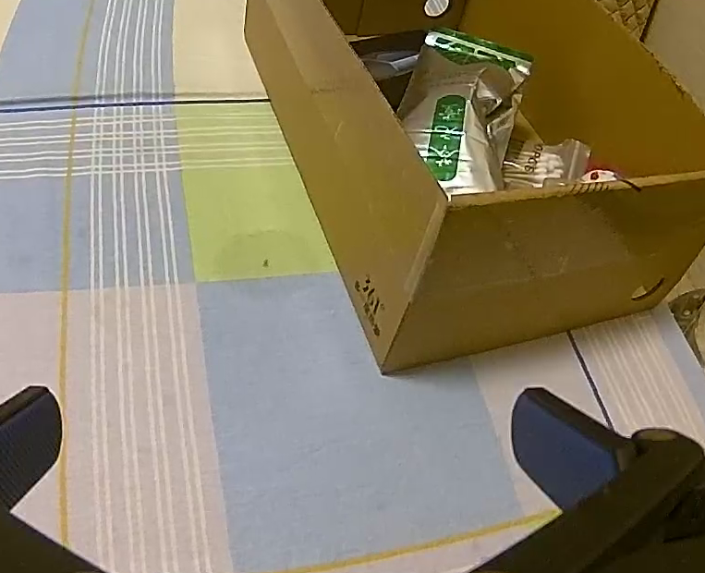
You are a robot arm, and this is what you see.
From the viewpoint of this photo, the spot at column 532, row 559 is 7.0 cm away.
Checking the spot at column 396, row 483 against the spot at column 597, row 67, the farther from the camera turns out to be the spot at column 597, row 67.
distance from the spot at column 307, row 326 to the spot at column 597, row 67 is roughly 27.8 cm
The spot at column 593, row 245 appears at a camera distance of 34.2 cm.
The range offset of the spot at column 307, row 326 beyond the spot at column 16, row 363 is 5.6 cm.
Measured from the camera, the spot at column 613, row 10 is 96.8 cm away.
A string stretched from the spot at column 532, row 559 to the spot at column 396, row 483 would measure 27.6 cm.
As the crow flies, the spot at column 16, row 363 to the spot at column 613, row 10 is 98.5 cm.
